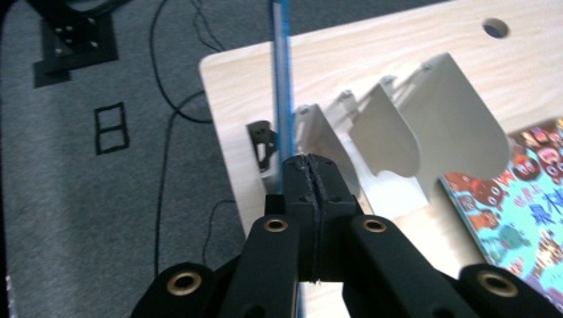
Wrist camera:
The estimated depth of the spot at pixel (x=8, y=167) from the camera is 108 cm.
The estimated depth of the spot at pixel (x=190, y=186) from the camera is 108 cm.
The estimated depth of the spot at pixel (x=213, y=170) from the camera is 110 cm.
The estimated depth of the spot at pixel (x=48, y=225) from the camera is 101 cm.
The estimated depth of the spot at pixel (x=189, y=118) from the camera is 117 cm.
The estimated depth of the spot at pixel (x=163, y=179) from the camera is 108 cm.
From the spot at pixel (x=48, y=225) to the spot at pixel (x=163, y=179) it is 42 cm.
